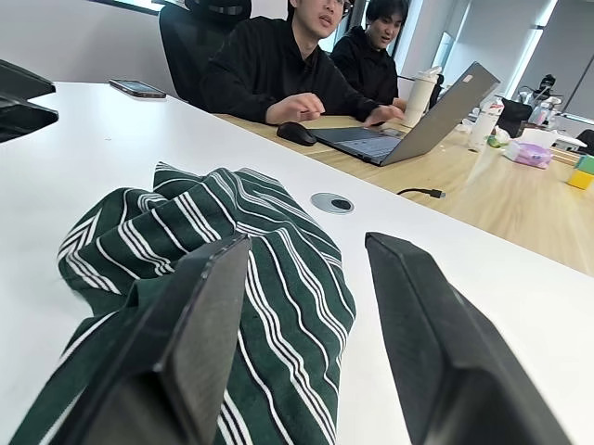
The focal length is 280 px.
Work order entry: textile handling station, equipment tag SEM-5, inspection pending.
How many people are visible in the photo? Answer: Two people are visible in the photo.
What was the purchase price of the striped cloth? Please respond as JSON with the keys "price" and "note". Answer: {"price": null, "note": "The purchase price cannot be determined from the photo."}
how far away is the striped fabric at <278, 279> from the camera in this shot
Use cm. Tell me briefly. Answer: Depth: 18.0 centimetres.
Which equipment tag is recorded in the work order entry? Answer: SEM-5
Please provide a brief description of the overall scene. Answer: A dark green cloth with white stripes lies crumpled on a white tabletop, between the dark jaws of a gripper. Beyond it, people in dark clothing sit at a wooden desk with an open laptop. The setting appears to be a bright indoor workspace.
